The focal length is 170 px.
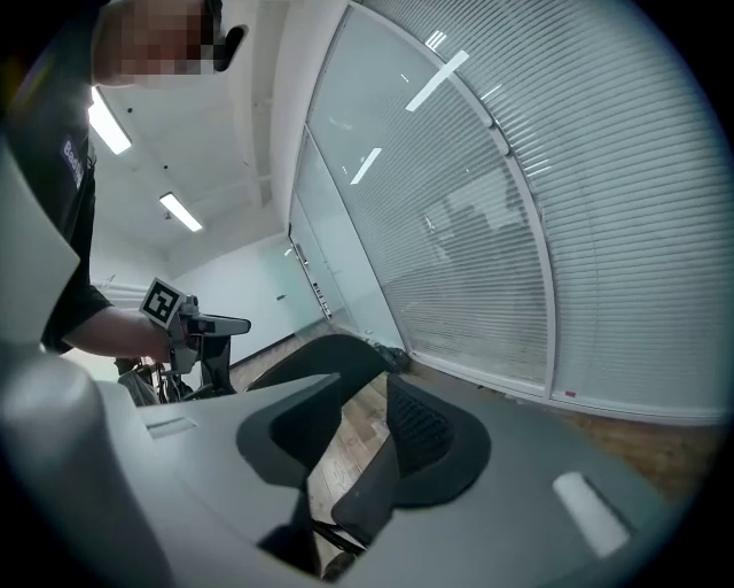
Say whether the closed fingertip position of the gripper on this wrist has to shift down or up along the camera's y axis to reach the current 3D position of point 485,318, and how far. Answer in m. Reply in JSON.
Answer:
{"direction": "down", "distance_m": 0.085}

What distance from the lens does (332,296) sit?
2.917 metres

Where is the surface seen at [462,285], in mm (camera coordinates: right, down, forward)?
(499, -30, 806)

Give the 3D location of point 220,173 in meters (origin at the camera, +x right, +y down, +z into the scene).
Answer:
(-2.510, -2.058, 2.173)

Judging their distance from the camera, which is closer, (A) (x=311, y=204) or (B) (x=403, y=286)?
(B) (x=403, y=286)

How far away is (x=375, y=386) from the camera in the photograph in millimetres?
1349

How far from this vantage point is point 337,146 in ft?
3.478

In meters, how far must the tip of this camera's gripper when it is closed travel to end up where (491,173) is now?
0.761

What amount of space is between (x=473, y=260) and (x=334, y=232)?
1.398 meters

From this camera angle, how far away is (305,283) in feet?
13.795

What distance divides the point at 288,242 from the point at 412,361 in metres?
3.882

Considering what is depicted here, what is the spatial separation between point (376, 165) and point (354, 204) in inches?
15.17

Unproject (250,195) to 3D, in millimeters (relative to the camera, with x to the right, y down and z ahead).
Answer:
(-2536, -2138, 3195)

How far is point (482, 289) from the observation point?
722mm

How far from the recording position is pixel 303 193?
205.4 centimetres

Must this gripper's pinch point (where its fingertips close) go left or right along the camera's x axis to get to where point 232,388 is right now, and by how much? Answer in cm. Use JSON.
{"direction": "left", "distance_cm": 100.1}

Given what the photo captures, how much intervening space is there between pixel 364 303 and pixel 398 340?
550 mm

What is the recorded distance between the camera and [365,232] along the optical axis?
51.22 inches

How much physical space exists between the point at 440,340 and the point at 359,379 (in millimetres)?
863

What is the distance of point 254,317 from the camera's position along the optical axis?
367.6 cm

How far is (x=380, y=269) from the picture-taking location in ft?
4.431

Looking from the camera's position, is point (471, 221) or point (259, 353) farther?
point (259, 353)

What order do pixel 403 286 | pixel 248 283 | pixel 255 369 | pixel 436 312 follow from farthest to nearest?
pixel 248 283, pixel 255 369, pixel 403 286, pixel 436 312

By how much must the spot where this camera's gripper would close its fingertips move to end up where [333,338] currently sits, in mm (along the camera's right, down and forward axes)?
(-83, 85, 389)

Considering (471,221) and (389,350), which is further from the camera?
(389,350)

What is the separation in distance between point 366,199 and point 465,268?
0.783m

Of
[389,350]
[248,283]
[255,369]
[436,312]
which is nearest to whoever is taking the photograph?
[436,312]
